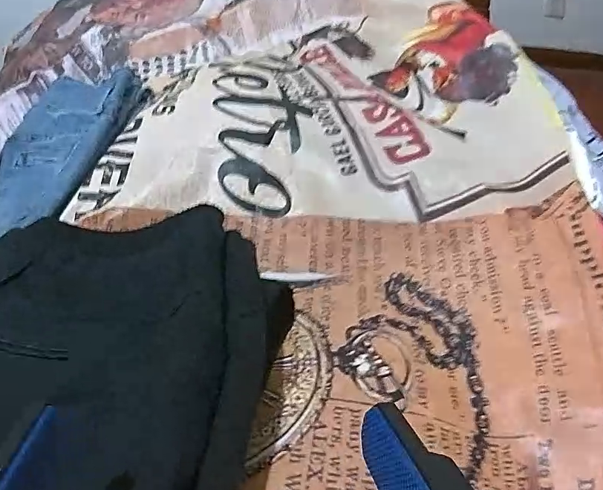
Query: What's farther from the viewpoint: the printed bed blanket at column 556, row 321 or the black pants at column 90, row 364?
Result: The printed bed blanket is further.
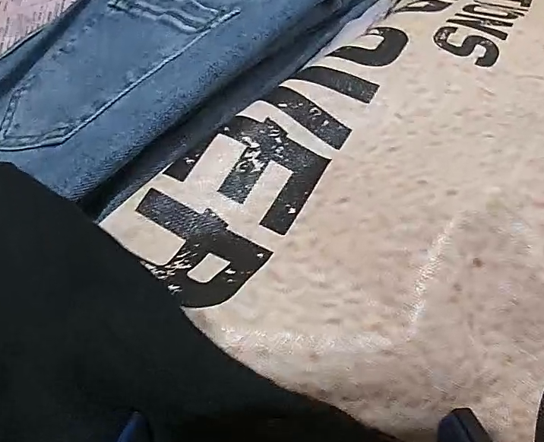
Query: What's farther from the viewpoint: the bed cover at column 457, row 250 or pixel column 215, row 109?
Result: Pixel column 215, row 109 is further.
